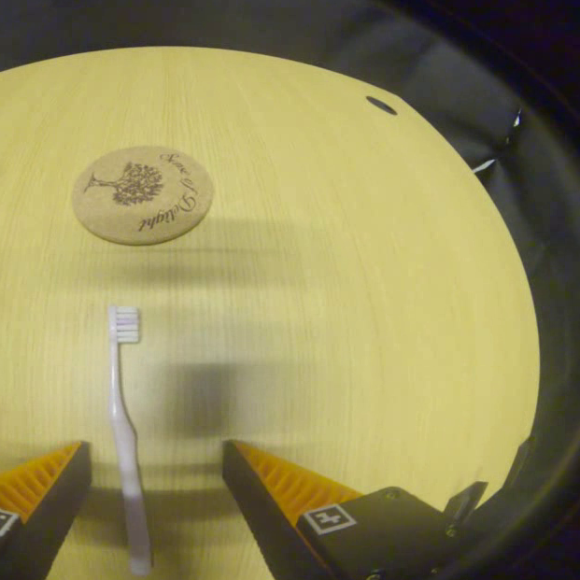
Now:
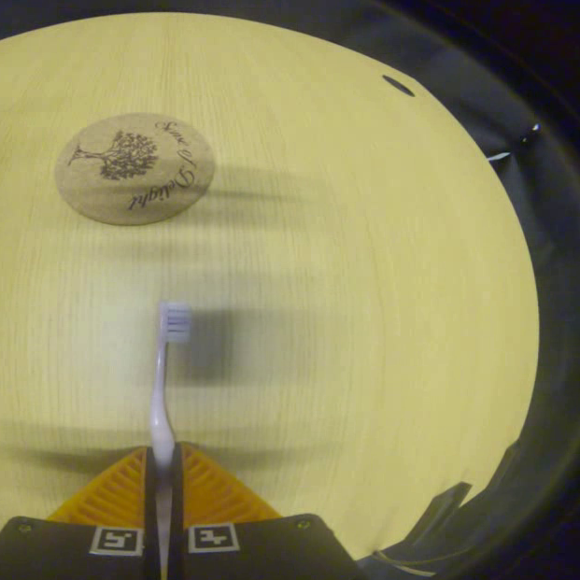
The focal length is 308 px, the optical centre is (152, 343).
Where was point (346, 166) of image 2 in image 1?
[333, 189]
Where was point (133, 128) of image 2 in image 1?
[140, 159]
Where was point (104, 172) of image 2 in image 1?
[116, 198]
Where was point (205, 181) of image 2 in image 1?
[205, 206]
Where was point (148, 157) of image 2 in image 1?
[155, 185]
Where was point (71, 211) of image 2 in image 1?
[86, 231]
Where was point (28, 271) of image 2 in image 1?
[46, 284]
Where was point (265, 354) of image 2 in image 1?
[266, 360]
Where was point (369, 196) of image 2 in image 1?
[356, 215]
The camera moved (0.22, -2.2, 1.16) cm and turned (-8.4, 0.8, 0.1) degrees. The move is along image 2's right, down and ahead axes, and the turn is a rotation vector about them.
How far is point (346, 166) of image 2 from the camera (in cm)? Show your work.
Same point in image 1: (333, 189)
Lens distortion: too large to triangulate
Estimated depth ~ 17.1 cm
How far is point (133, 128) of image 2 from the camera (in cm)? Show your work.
Same point in image 1: (140, 159)
Lens distortion: too large to triangulate
Estimated depth ~ 16.2 cm
